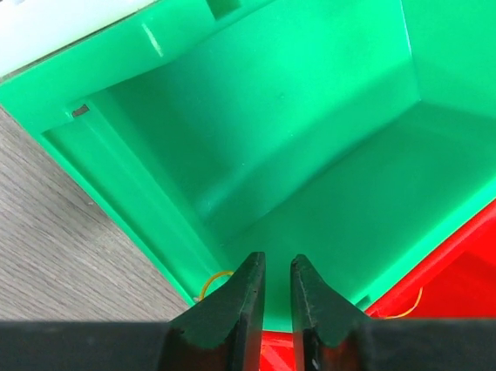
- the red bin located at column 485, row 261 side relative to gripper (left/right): right
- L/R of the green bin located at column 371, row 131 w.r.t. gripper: right
